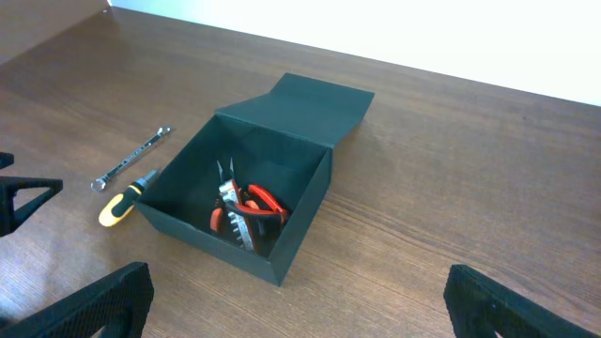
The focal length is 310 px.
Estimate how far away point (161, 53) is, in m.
0.765
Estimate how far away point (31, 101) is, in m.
0.665
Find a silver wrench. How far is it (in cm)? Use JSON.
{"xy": [99, 183], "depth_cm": 50.5}
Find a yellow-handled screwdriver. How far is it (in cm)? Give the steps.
Pixel: (119, 207)
Edges: (102, 224), (156, 170)
Size in the image = sqrt((156 - 102)**2 + (224 - 170)**2) = 76 px
True size ~ 11.2 cm
Distance from the camera = focal length * true size / size in the image = 310 * 11.2 / 76 = 45.7 cm
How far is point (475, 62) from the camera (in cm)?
60.8
